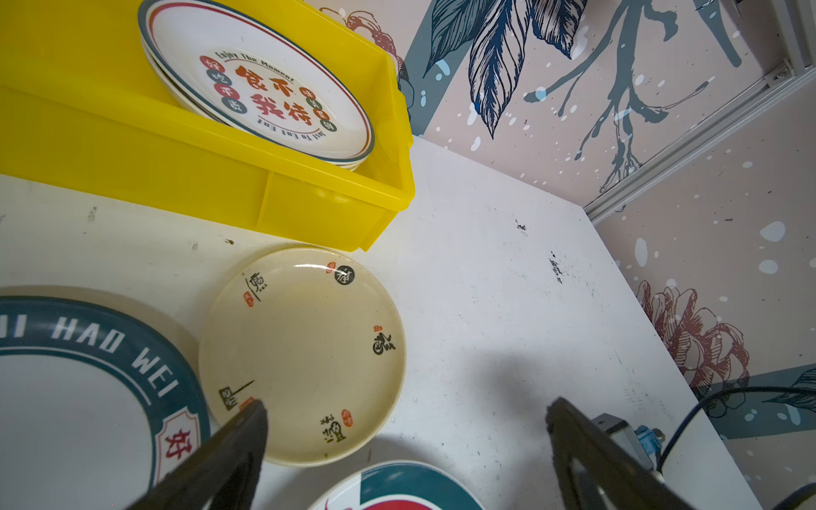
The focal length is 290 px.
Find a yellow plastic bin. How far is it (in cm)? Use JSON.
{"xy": [97, 133], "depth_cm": 16.6}
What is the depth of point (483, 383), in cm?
29.9
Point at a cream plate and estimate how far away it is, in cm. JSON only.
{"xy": [304, 337], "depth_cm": 22.8}
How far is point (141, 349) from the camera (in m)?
0.17
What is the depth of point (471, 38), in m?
0.42
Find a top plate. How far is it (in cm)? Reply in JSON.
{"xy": [250, 77], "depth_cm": 27.7}
